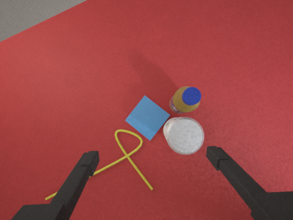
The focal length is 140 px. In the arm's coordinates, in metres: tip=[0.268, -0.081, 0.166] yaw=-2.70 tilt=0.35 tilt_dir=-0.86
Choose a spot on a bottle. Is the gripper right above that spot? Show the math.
Bottle: at (187, 98)
Where the gripper would land: (155, 132)
Offset right in the picture ≈ 0.058 m
Offset up in the picture ≈ 0.067 m
Picture right, in the arm's axes = (cos(yaw), sin(yaw)) = (cos(-2.70), sin(-2.70)) = (-0.904, -0.427)
Picture up, in the arm's axes = (-sin(yaw), cos(yaw)) = (0.427, -0.904)
Move = offset right × picture right + offset up × picture up = 0.058 × (-0.904, -0.427) + 0.067 × (0.427, -0.904) = (-0.024, -0.085) m
Target = tip + move = (0.268, -0.081) + (-0.024, -0.085) = (0.244, -0.166) m
Distance to move = √((-0.024)² + (-0.085)²) = 0.088 m
Lined up (within 0.02 m)? 0.088 ≥ 0.02, so no
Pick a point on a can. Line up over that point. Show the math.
Can: at (183, 134)
Where the gripper would land: (155, 132)
Offset right in the picture ≈ 0.050 m
Offset up in the picture ≈ 0.006 m
Picture right, in the arm's axes = (cos(yaw), sin(yaw)) = (cos(-2.70), sin(-2.70)) = (-0.904, -0.427)
Picture up, in the arm's axes = (-sin(yaw), cos(yaw)) = (0.427, -0.904)
Move = offset right × picture right + offset up × picture up = 0.050 × (-0.904, -0.427) + 0.006 × (0.427, -0.904) = (-0.043, -0.027) m
Target = tip + move = (0.268, -0.081) + (-0.043, -0.027) = (0.225, -0.108) m
Distance to move = √((-0.043)² + (-0.027)²) = 0.051 m
Already lined up (within 0.02 m)? 0.051 ≥ 0.02, so no
